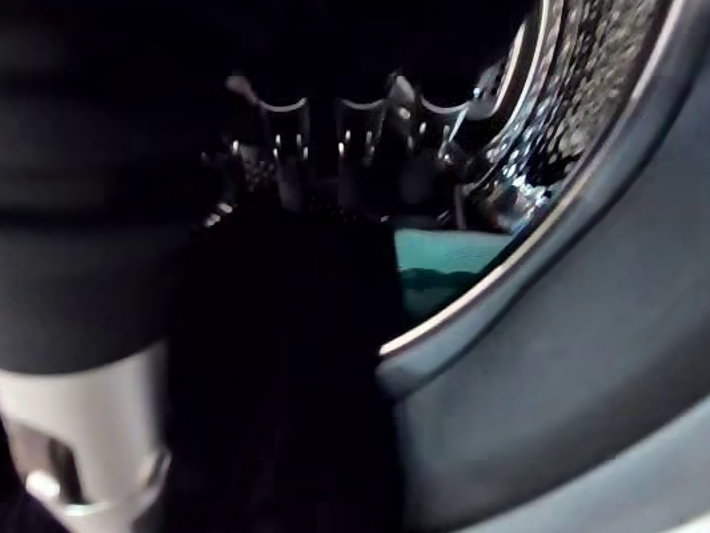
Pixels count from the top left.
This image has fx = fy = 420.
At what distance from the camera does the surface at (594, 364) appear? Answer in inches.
2.9 in.

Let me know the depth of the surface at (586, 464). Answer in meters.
0.067 m.

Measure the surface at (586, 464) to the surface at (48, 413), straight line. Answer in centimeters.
8.8 cm.

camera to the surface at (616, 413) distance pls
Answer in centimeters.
6.7 cm.

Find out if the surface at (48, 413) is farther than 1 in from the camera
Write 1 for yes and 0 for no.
1

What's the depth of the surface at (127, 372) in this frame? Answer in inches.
2.7 in.

